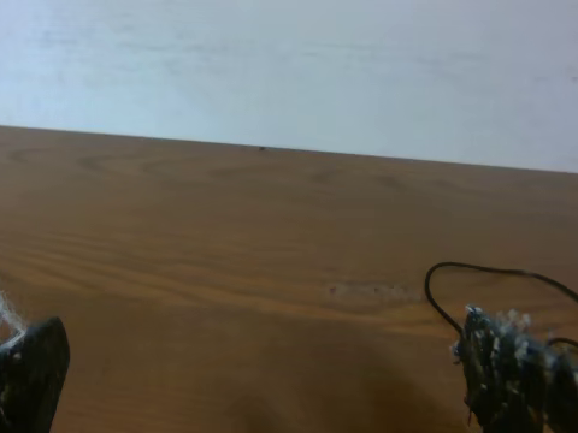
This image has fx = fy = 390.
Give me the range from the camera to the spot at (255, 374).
10.8 inches.
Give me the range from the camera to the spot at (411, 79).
21.8 inches.
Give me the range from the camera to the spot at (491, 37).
20.6 inches.
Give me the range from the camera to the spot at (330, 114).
22.9 inches.
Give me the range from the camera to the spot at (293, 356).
11.4 inches.
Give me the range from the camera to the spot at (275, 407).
10.0 inches.
